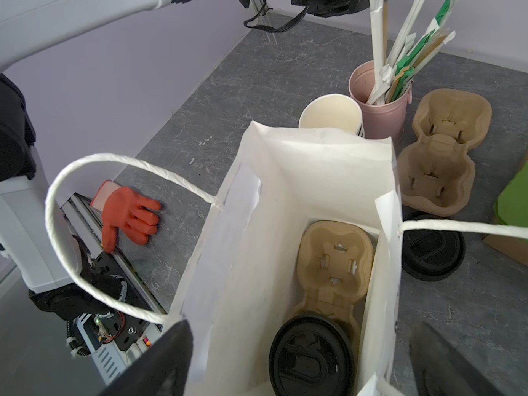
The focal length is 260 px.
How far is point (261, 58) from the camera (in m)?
0.688
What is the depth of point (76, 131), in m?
0.588
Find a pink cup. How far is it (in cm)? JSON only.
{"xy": [383, 118], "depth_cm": 40.3}
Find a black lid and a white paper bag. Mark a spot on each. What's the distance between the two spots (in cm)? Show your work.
Black lid: at (312, 356), depth ≈ 25.9 cm
White paper bag: at (301, 177), depth ≈ 26.8 cm
Gap in the image plane ≈ 17.0 cm
Depth gap = 26.8 − 25.9 = 0.9 cm
Straight-line distance = √(gap in the image plane² + depth gap²) = √(17.0² + 0.9²) = 17.0 cm
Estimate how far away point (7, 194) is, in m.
0.262
